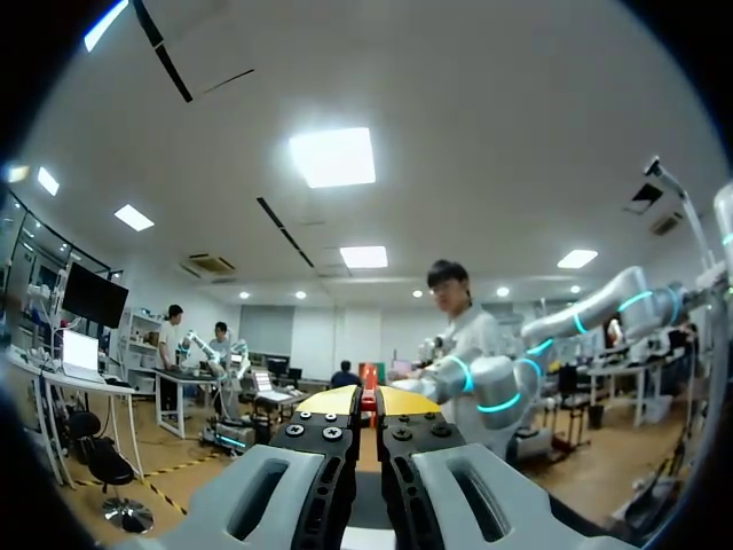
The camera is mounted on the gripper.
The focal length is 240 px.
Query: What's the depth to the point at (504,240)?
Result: 290.1 cm
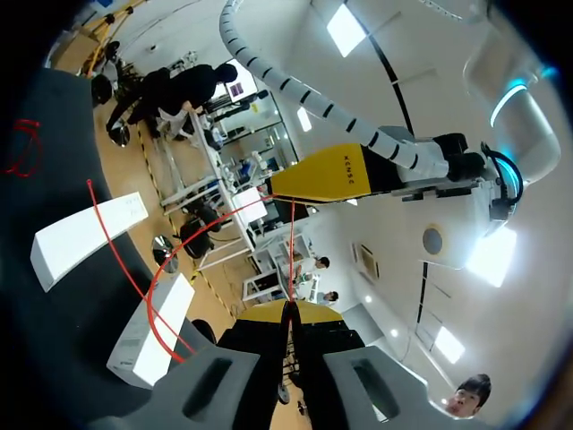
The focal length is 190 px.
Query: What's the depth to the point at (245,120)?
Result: 516.2 cm
